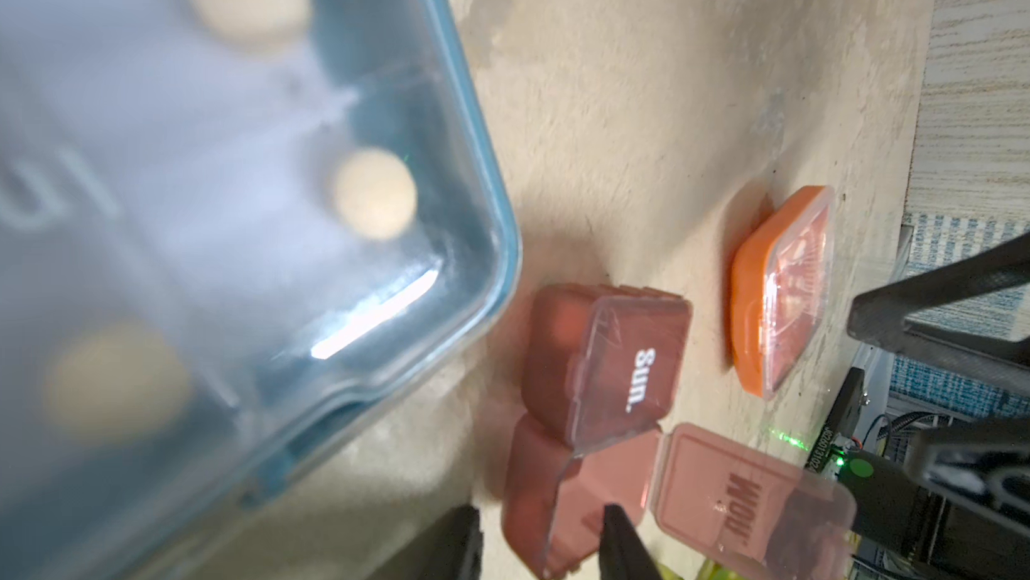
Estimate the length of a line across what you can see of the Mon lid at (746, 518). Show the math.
Actual size ≈ 2.9 cm
Endpoints: (724, 566), (775, 458)
Apparent size = √((775 - 724)² + (566 - 458)²) = 119 px
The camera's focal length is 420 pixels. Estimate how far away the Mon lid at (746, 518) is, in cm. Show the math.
Distance from the camera = focal length · actual size / apparent size = 420 · 2.9 / 119 = 10.2 cm
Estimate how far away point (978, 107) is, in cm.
40.4
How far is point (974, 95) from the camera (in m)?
0.40
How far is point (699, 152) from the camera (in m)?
0.13
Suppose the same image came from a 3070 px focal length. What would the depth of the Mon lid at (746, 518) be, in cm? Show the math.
Distance from the camera = focal length · actual size / apparent size = 3070 · 2.9 / 119 = 74.8 cm
